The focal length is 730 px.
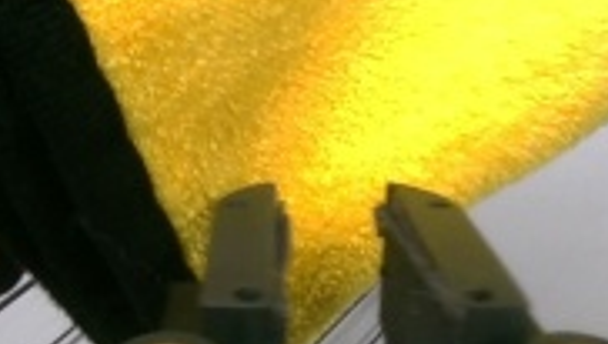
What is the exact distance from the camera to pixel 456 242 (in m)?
0.089

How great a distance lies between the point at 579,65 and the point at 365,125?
0.051 m

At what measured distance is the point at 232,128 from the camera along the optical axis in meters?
0.106

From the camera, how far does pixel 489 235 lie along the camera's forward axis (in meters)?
0.401

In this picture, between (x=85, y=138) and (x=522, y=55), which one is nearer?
(x=85, y=138)

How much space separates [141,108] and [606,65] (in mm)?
90

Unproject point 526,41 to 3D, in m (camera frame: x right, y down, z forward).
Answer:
(0.040, -0.024, 0.137)

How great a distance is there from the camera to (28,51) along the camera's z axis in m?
0.103

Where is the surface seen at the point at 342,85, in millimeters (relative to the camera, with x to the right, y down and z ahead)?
(6, -14, 119)

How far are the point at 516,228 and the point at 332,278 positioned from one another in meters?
0.311

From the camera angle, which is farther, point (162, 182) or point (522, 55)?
point (522, 55)

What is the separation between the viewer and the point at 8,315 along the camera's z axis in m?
0.367

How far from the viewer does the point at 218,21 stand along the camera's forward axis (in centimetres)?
11.9

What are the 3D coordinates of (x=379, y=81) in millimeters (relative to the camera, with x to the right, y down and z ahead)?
(13, -15, 126)

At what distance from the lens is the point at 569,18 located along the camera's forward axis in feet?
0.450

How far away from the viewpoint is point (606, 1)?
0.441 ft

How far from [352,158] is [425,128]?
0.012 metres

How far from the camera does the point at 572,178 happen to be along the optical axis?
0.429 meters

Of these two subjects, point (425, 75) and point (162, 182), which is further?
point (425, 75)
